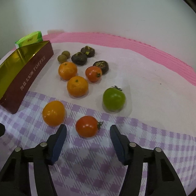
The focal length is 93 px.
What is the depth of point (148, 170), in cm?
5.1
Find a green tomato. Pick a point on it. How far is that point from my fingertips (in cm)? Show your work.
Where the fingertips would meet: pixel (89, 127), depth ≈ 12.9 cm
Green tomato: pixel (114, 99), depth ≈ 13.3 cm
Ahead = object depth - fingertip depth = 13.3 - 12.9 = 0.4 cm
Right of the fingertips ≈ 3.7 cm
Down from the fingertips ≈ -4.1 cm
Total distance = sqrt(ahead^2 + right^2 + down^2) = sqrt(0.4^2 + 3.7^2 + (-4.1)^2) = 5.5 cm
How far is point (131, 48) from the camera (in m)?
0.27
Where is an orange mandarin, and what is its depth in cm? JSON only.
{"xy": [53, 113], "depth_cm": 12.3}
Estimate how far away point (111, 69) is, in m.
0.21
